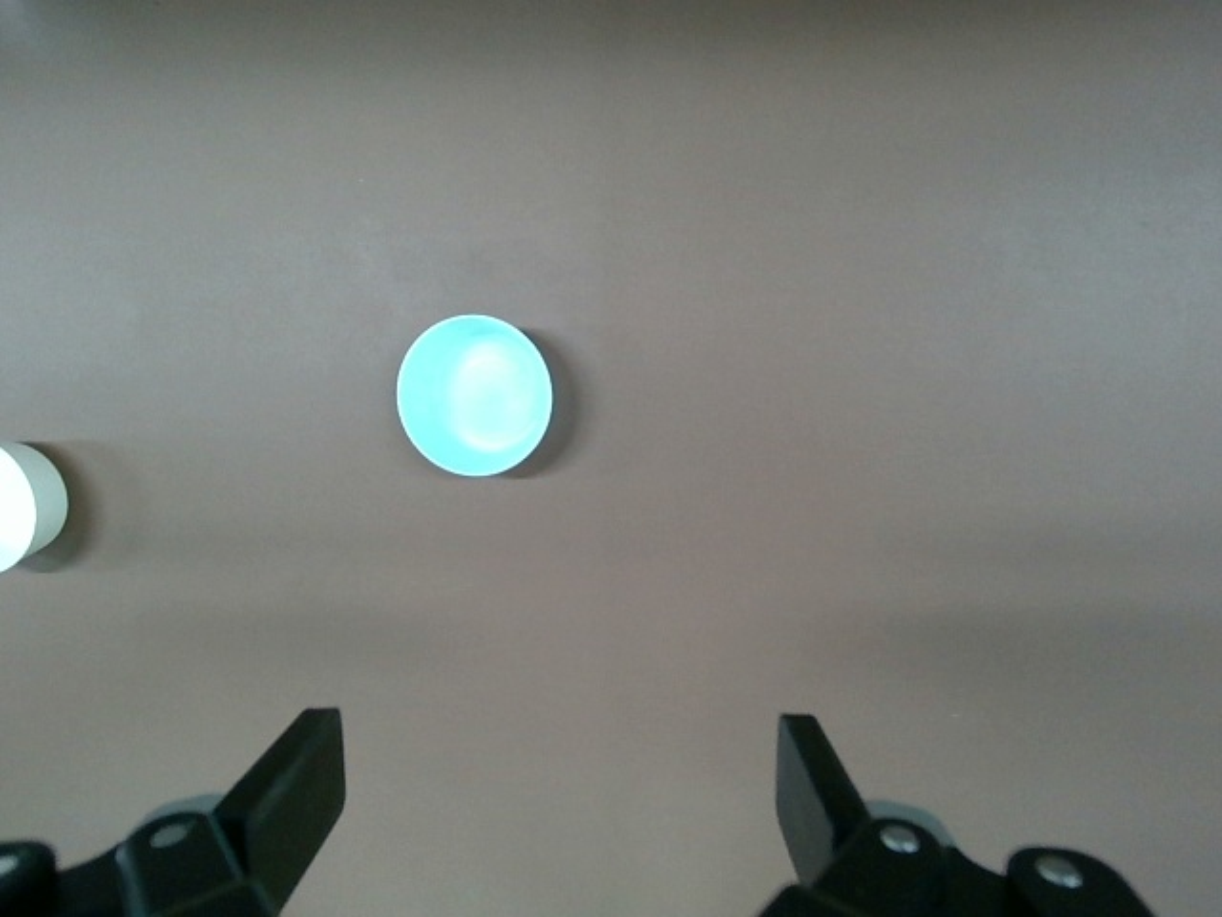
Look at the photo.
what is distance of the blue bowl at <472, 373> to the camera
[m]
Its depth is about 0.589 m.

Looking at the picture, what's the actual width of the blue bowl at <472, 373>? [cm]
11.7 cm or so.

